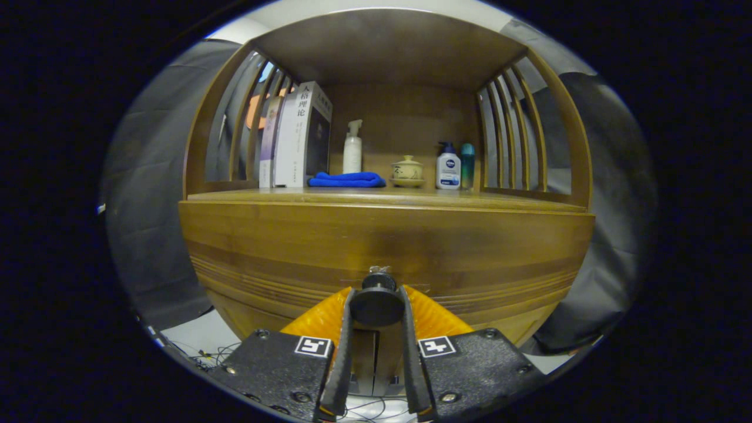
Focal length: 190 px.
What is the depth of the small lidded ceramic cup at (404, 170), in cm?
42.4
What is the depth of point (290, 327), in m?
0.08
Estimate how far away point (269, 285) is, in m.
0.15
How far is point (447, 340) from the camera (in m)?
0.06
